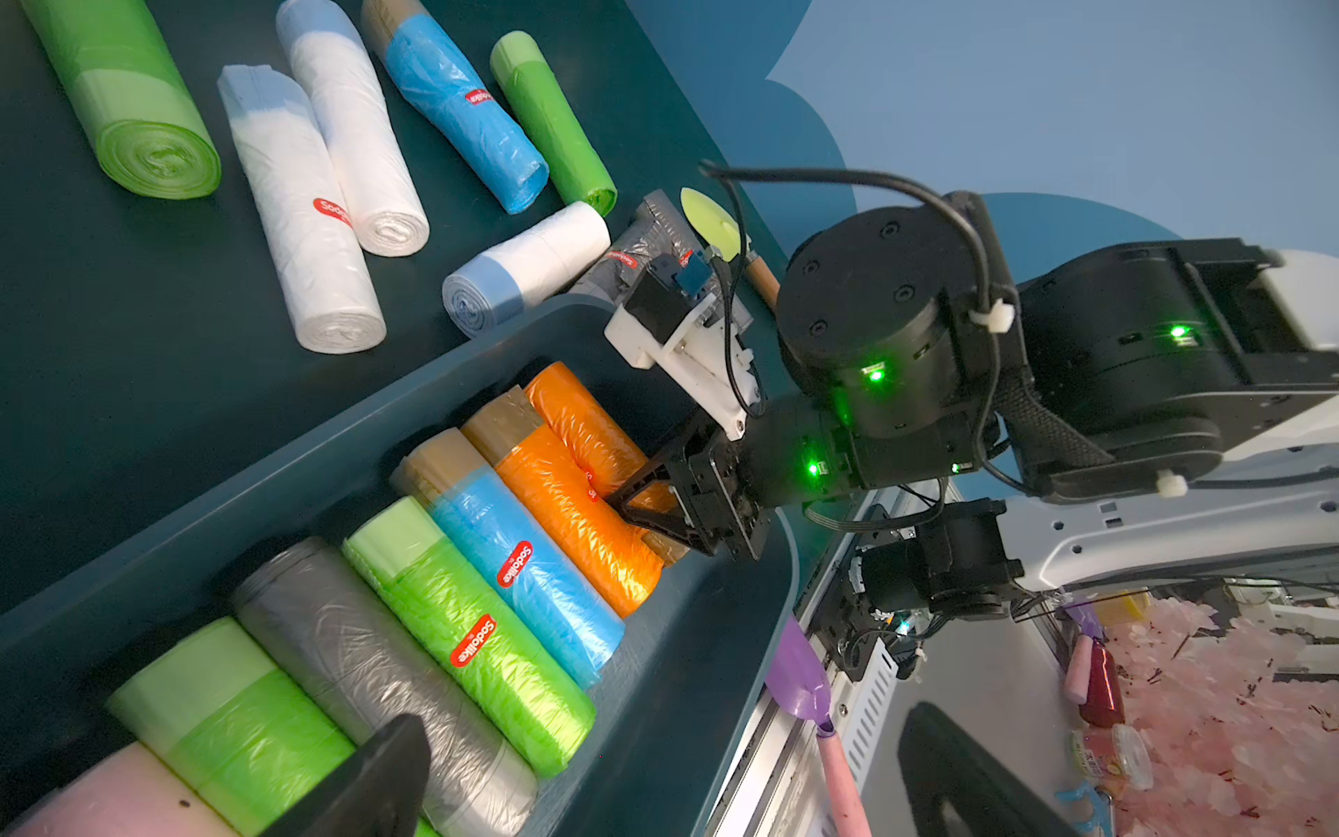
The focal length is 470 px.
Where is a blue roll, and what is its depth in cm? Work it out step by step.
Location: (476, 510)
Edge pixels: (417, 447), (609, 657)
Size in the image = sqrt((609 - 417)^2 + (657 - 447)^2) = 285 px
Actual size: about 14.5 cm
Distance from the camera = focal length * actual size / size in the image = 470 * 14.5 / 285 = 23.9 cm
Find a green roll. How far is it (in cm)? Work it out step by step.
Location: (402, 553)
Edge pixels: (371, 519), (575, 750)
Size in the image = sqrt((575 - 371)^2 + (750 - 519)^2) = 308 px
Actual size: about 14.3 cm
Distance from the camera = focal length * actual size / size in the image = 470 * 14.3 / 308 = 21.8 cm
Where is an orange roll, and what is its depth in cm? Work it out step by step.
Location: (523, 448)
Edge pixels: (486, 405), (648, 596)
Size in the image = sqrt((648 - 486)^2 + (596 - 405)^2) = 250 px
Actual size: about 14.2 cm
Distance from the camera = focal length * actual size / size in the image = 470 * 14.2 / 250 = 26.7 cm
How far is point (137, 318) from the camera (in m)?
0.23
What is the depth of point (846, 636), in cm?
43.7
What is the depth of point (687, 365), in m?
0.24
